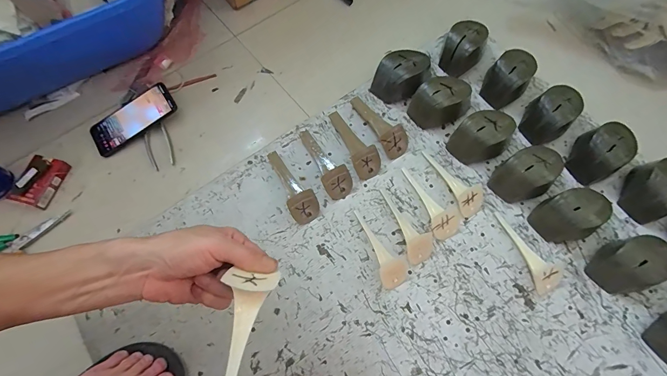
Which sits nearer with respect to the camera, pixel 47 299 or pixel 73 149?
pixel 47 299

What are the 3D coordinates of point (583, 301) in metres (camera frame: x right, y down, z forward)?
(0.371, 0.168, 0.497)

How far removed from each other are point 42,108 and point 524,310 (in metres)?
0.940

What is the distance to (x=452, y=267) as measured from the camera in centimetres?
52.3

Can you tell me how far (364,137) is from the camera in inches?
24.48

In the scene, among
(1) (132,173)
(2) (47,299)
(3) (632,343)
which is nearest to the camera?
(2) (47,299)

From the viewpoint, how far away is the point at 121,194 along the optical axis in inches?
23.42

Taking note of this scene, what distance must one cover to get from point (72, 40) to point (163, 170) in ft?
0.795

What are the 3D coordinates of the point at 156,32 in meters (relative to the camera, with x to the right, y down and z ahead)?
(-0.349, -0.306, 0.670)

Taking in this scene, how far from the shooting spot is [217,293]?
0.320m

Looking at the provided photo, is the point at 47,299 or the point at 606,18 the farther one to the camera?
the point at 606,18

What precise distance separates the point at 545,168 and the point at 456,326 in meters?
0.276

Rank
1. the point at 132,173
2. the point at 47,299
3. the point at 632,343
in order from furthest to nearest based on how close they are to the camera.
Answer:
the point at 132,173, the point at 632,343, the point at 47,299

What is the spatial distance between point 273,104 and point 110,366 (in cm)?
49.2

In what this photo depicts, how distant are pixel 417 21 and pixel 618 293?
1.974 ft

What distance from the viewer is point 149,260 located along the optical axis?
29.2 centimetres

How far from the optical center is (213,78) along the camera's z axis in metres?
0.684

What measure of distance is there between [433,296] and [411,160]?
231 mm

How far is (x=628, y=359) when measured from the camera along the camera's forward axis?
466 mm

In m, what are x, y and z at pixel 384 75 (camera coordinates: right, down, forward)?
(0.093, -0.203, 0.614)

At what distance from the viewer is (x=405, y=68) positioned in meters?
0.600

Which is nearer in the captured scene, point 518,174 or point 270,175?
point 518,174

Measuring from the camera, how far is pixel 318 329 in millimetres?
495
